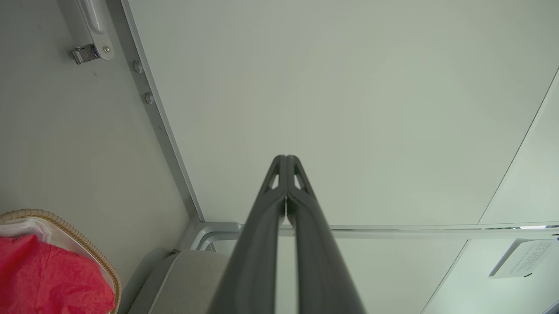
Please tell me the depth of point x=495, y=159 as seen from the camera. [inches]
24.0
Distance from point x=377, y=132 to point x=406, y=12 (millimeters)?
294
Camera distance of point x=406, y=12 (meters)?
0.446
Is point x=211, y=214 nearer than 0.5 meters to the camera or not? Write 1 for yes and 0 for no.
0
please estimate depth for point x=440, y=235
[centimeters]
79.9
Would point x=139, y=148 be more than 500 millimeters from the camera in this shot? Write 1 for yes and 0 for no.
1
